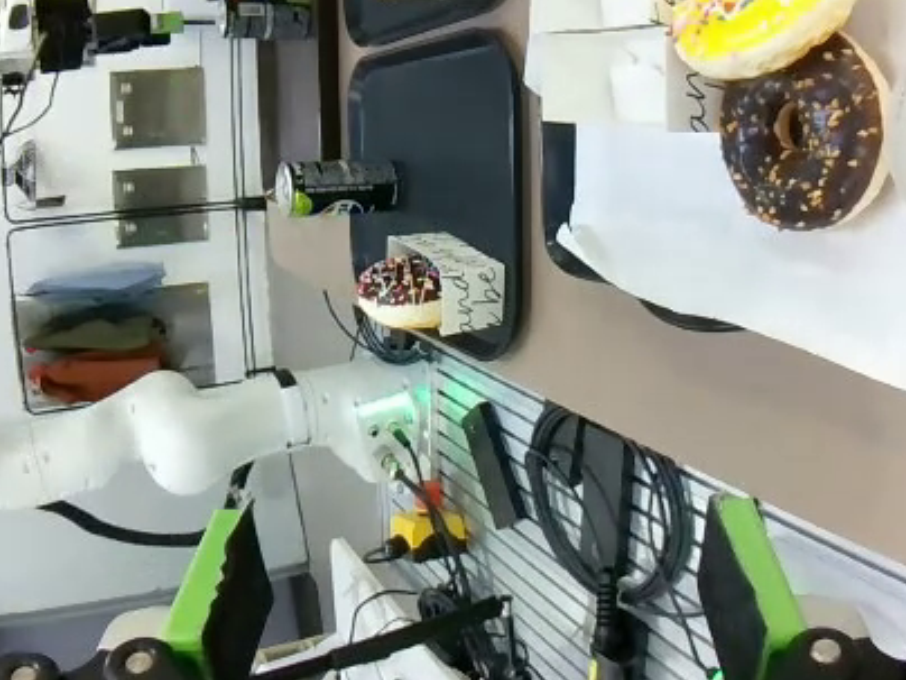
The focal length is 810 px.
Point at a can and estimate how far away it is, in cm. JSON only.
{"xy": [310, 187], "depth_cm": 73.6}
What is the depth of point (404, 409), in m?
1.153
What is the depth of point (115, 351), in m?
4.389
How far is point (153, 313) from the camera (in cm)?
444.7
